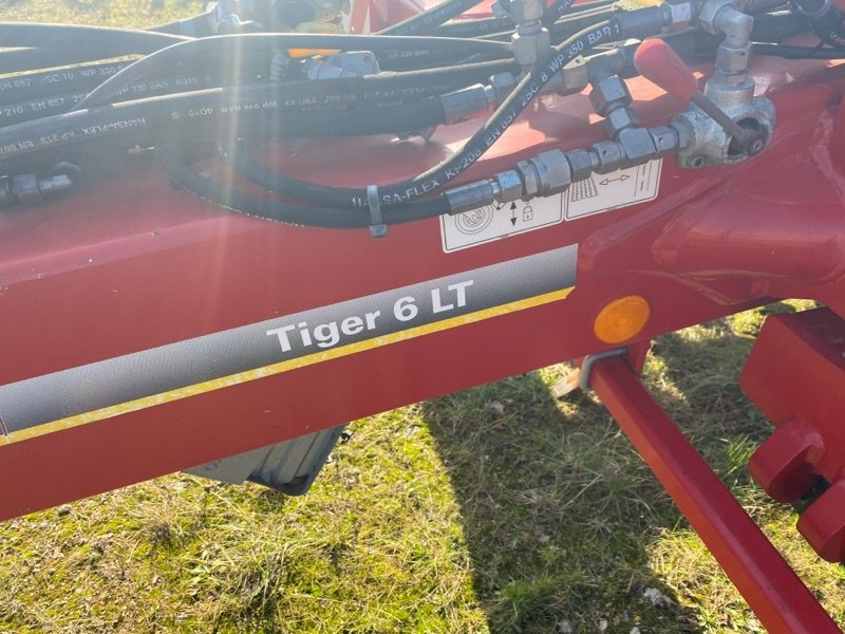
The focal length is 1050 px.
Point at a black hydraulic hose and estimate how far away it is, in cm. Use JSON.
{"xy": [268, 50], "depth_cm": 87.2}
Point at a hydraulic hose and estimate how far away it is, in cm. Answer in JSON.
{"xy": [454, 161], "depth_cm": 82.3}
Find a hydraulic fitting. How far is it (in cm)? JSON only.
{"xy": [342, 66], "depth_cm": 90.0}
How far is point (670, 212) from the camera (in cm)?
92.7
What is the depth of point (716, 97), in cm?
87.0
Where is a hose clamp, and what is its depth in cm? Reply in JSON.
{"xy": [375, 213], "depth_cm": 81.7}
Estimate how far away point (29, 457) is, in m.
0.849
